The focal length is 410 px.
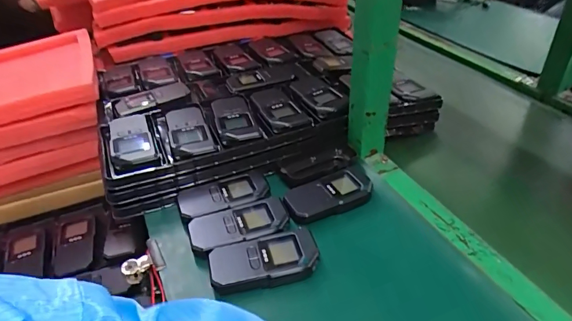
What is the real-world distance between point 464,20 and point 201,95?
80.3cm

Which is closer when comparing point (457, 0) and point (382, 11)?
point (382, 11)

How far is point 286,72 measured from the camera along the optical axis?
70.4 centimetres

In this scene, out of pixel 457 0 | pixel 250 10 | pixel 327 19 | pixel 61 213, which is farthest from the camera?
pixel 457 0

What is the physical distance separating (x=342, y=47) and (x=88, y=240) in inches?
21.96

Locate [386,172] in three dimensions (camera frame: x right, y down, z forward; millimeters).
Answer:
(139, 17, 559)

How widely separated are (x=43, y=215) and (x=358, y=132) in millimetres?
499

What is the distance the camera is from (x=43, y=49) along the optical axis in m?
0.771

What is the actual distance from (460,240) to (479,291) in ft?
0.204

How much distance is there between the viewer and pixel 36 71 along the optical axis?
2.513 feet

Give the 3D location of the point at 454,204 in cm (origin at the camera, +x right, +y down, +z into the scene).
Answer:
(32.2, 8.4, 77.2)

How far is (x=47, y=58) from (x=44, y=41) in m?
0.037

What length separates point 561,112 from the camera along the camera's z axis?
671 millimetres

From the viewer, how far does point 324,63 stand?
2.404ft

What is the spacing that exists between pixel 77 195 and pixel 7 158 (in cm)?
11.1

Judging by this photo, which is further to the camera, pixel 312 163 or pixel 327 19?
pixel 327 19

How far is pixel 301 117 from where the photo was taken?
574 millimetres

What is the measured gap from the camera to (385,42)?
1.653ft

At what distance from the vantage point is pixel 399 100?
24.65 inches

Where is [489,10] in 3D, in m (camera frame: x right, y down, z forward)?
(0.544, -0.401, 1.085)

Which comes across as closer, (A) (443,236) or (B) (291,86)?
(A) (443,236)

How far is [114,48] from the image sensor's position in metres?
0.800

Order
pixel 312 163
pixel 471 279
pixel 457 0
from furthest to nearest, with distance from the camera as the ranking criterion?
pixel 457 0
pixel 312 163
pixel 471 279
